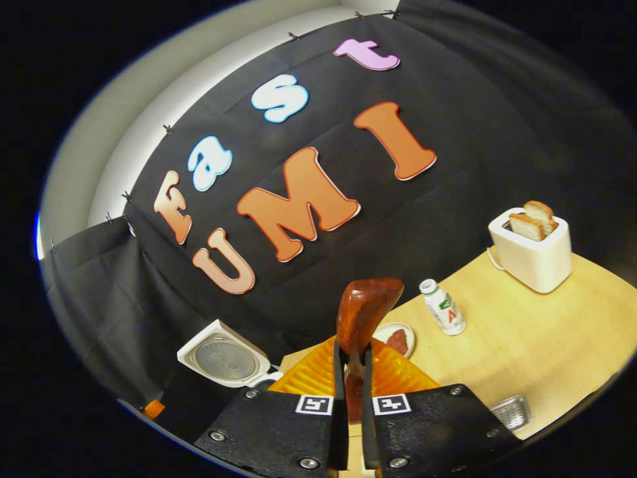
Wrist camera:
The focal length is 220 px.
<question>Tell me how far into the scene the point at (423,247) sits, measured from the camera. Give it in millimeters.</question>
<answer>Roughly 685 mm from the viewpoint.</answer>
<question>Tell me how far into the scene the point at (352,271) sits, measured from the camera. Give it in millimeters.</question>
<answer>Roughly 757 mm from the viewpoint.</answer>
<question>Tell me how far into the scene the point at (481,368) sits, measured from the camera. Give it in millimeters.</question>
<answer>Roughly 251 mm from the viewpoint.</answer>
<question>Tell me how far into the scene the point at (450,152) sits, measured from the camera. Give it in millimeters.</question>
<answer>Roughly 551 mm from the viewpoint.</answer>
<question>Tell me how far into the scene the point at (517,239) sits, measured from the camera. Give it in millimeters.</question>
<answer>Roughly 291 mm from the viewpoint.</answer>
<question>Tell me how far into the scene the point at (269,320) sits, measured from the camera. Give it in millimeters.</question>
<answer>Roughly 917 mm from the viewpoint.</answer>
